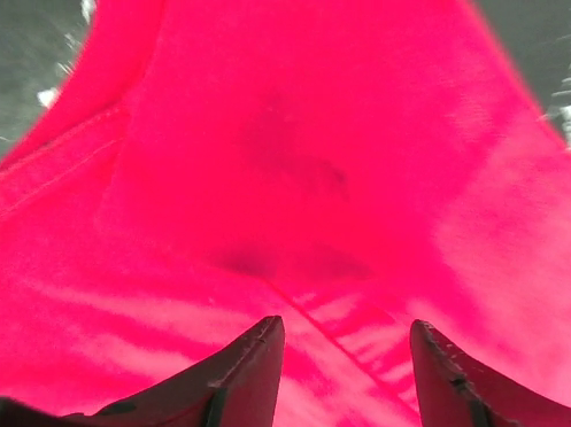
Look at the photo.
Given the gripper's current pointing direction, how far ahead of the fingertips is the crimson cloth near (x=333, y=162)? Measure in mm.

In the pointing direction, the distance still to close between the jaws and the crimson cloth near (x=333, y=162) is 52 mm.

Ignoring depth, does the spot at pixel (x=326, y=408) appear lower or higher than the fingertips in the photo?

In the photo, the spot at pixel (x=326, y=408) appears lower than the fingertips.

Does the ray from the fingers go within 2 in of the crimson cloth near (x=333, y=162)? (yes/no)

Yes

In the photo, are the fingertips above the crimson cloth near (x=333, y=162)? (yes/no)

No.

